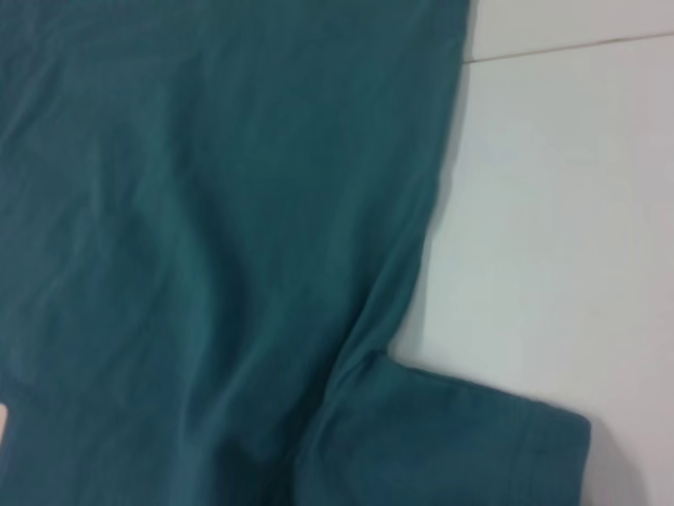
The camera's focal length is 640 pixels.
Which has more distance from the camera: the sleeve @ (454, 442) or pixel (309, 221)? Pixel (309, 221) sits farther back.
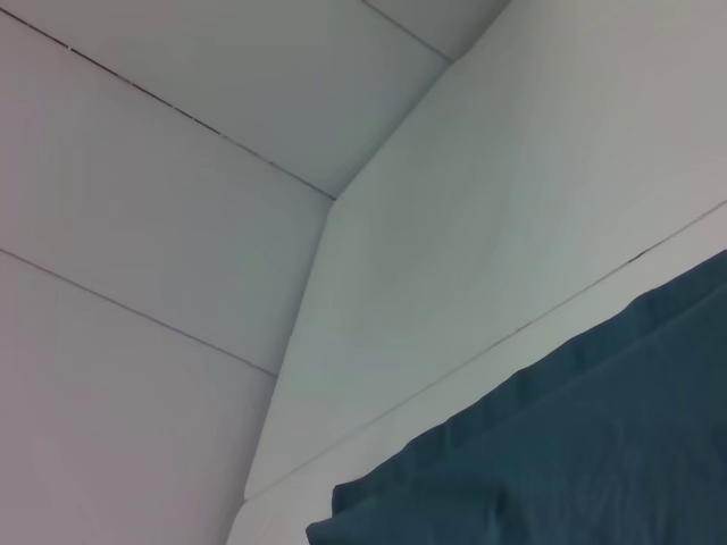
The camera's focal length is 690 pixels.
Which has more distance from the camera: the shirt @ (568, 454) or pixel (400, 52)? Pixel (400, 52) sits farther back.
